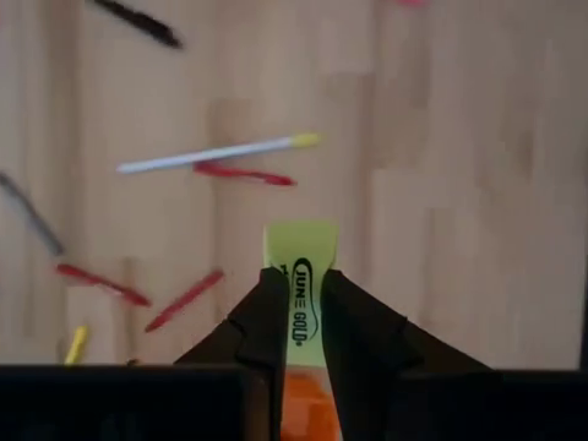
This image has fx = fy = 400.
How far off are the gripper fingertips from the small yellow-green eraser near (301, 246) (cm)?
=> Approx. 1.6 cm
